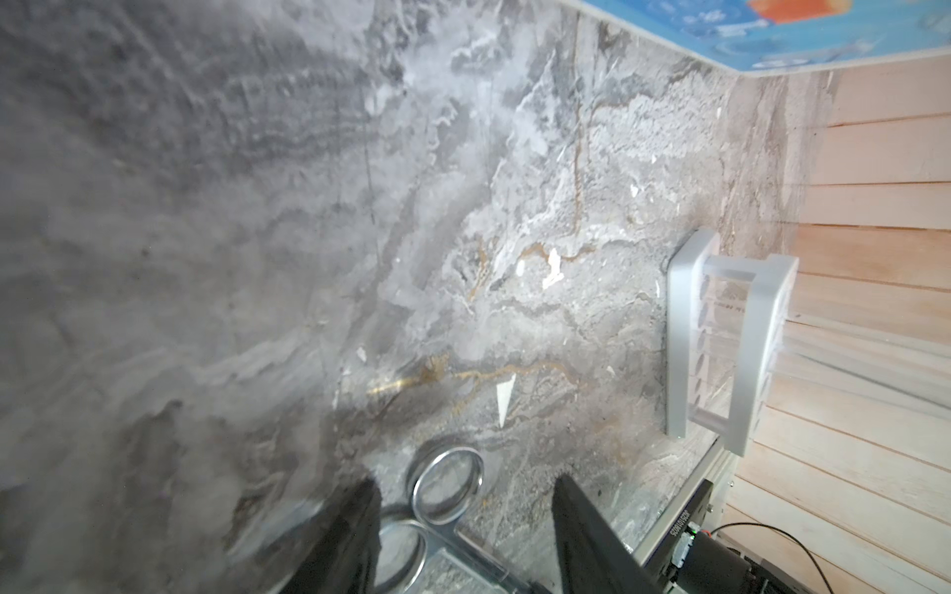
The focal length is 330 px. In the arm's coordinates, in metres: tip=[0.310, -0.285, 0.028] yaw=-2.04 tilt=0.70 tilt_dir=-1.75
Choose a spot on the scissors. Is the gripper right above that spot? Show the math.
Scissors: at (434, 524)
Where the gripper would land: (427, 462)
Error right in the image ≈ 0.002 m
Error up in the image ≈ -0.027 m
Image right, in the arm's axes = (cos(yaw), sin(yaw)) = (cos(-2.04), sin(-2.04)) = (-0.452, -0.892)
Image up, in the arm's axes = (-sin(yaw), cos(yaw)) = (0.892, -0.452)
Move = error right × image right + error up × image up = 0.002 × (-0.452, -0.892) + (-0.027) × (0.892, -0.452) = (-0.025, 0.010) m
Target = tip + move = (0.310, -0.285) + (-0.025, 0.010) = (0.285, -0.275) m
Distance to move = √((-0.025)² + 0.010²) = 0.027 m
Lined up (within 0.02 m)? 0.027 ≥ 0.02, so no
